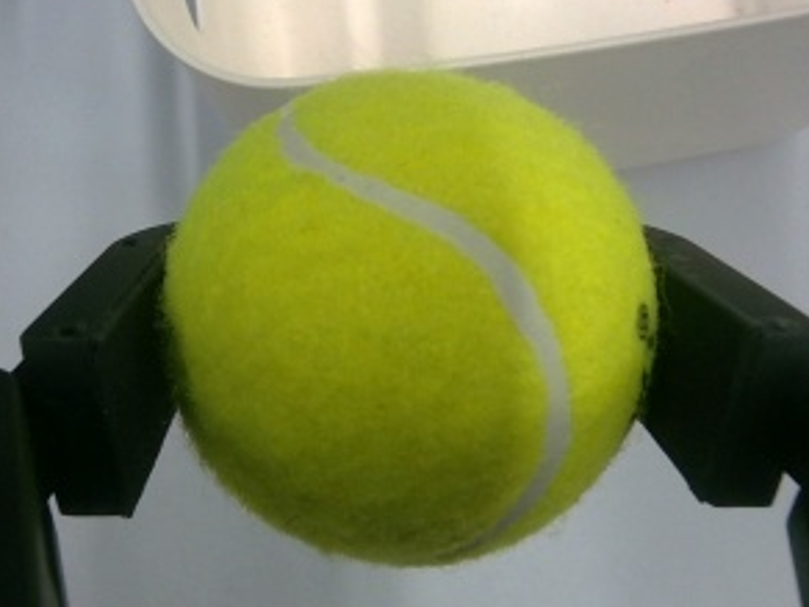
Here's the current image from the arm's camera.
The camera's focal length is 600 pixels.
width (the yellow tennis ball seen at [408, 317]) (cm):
6.5
